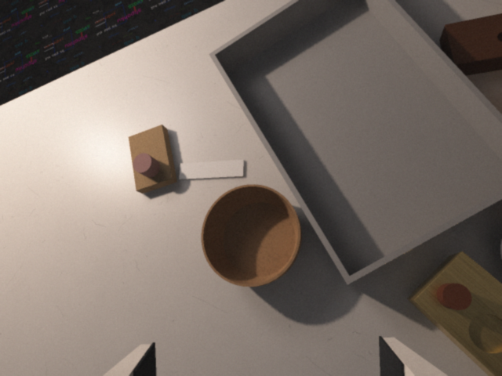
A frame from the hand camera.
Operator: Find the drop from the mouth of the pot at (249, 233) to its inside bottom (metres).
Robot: 0.043
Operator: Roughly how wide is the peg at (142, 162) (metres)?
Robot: 0.027
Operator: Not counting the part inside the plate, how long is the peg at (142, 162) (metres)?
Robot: 0.022
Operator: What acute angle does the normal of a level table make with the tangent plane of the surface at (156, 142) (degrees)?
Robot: 90
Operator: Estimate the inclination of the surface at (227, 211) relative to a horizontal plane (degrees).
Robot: 71
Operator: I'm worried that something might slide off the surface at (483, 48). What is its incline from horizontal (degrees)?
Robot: 0
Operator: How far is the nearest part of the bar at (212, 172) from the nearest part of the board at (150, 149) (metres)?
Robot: 0.004
